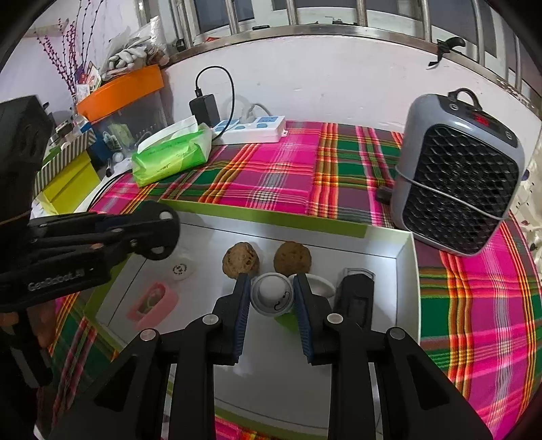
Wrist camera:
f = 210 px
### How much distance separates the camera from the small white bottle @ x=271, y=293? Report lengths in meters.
0.101 m

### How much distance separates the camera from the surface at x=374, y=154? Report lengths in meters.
0.278 m

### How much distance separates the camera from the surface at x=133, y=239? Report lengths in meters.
0.107 m

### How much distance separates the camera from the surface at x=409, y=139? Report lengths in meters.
0.121 m

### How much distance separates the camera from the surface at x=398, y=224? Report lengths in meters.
0.165 m

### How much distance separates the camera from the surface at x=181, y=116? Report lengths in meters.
0.516 m

